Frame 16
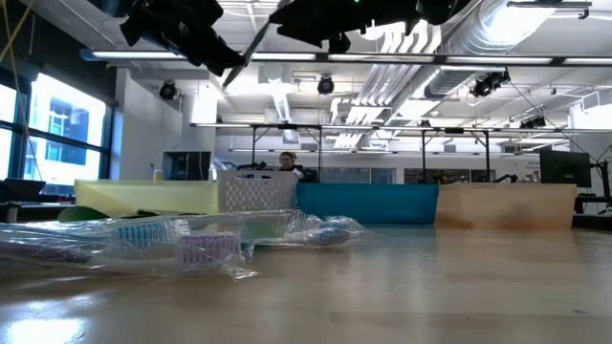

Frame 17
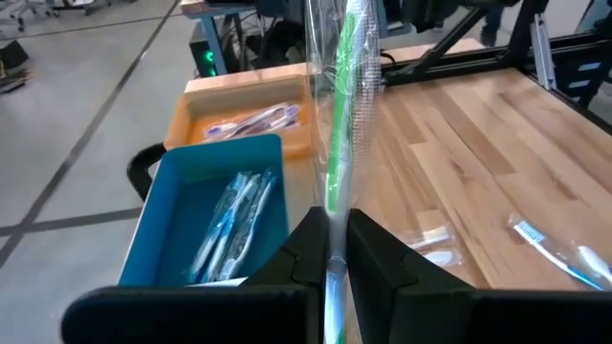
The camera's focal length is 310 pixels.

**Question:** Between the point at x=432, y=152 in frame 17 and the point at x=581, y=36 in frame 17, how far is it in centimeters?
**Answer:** 54.3cm

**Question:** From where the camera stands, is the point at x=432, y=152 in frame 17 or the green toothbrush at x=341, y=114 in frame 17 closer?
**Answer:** the green toothbrush at x=341, y=114 in frame 17

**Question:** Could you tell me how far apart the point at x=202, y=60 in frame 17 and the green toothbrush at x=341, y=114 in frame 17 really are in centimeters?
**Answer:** 227.2cm

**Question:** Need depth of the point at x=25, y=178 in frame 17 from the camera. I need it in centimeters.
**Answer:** 199.1cm

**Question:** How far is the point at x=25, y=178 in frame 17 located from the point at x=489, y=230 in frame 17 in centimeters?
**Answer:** 261.5cm

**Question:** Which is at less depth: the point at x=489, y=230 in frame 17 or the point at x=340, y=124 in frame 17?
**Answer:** the point at x=340, y=124 in frame 17

